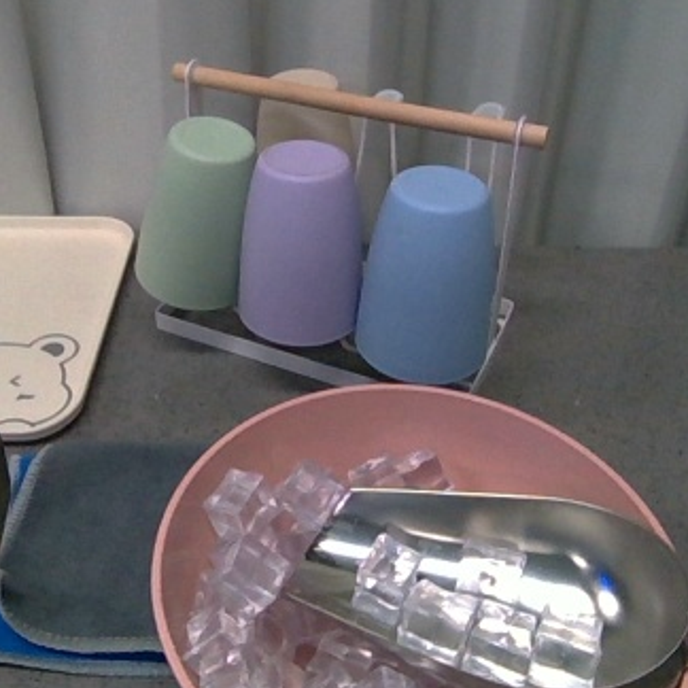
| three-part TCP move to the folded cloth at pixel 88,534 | left: 10 cm, down: 27 cm, forward: 23 cm |
